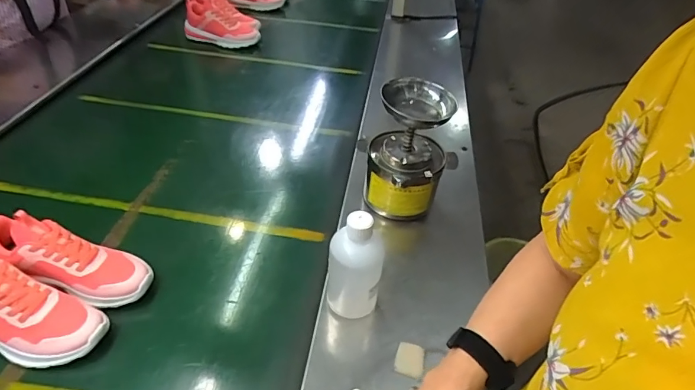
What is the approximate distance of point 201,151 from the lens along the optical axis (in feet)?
3.293

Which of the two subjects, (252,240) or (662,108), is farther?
(252,240)

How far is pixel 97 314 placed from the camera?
0.615 m

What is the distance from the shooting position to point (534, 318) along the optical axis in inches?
16.37

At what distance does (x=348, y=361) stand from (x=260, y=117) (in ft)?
2.473

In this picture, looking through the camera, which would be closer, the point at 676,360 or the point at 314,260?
the point at 676,360

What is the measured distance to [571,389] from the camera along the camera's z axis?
0.256m

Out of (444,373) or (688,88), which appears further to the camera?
(444,373)

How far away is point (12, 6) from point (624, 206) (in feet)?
4.866

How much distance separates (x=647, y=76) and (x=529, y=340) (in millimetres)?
260

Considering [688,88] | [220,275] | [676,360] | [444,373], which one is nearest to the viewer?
[676,360]

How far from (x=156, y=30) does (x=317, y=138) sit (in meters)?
0.822

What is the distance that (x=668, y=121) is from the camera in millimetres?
248

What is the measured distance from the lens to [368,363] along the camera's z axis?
602 mm

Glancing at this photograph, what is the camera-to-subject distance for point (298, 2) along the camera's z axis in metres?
2.583

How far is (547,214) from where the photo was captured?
0.398 meters

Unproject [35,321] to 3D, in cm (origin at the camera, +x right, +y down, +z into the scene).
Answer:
(-41.9, 17.0, 58.3)

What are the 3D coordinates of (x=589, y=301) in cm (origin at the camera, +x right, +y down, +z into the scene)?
(14.9, 6.6, 26.7)

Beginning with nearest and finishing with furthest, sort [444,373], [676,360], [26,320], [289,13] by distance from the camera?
1. [676,360]
2. [444,373]
3. [26,320]
4. [289,13]

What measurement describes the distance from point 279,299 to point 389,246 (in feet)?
0.723

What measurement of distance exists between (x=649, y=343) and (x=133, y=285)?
0.646 metres

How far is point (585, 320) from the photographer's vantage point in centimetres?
26.2

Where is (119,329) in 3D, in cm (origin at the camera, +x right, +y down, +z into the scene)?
(-33.8, 19.9, 64.3)
